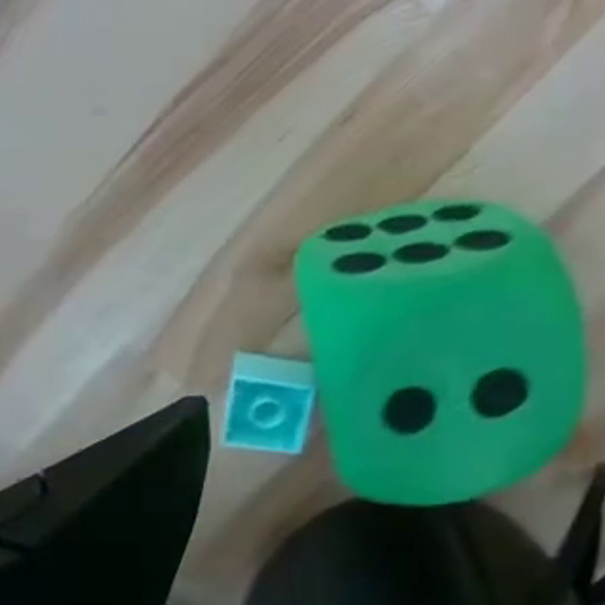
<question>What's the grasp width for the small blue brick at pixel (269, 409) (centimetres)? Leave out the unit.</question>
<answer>3.1</answer>
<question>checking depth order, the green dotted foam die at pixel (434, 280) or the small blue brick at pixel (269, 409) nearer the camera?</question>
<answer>green dotted foam die</answer>
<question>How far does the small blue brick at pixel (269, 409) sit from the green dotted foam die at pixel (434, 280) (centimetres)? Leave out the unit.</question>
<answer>11.3</answer>
